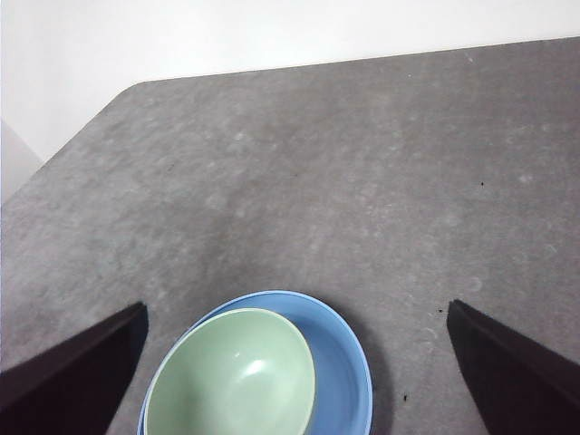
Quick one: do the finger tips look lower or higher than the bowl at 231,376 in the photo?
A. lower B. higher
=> B
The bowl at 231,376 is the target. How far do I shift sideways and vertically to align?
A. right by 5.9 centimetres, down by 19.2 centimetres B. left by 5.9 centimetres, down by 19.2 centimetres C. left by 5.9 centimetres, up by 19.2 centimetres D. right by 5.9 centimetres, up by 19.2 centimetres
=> B
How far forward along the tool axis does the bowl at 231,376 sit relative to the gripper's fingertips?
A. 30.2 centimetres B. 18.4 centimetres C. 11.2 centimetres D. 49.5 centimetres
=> B
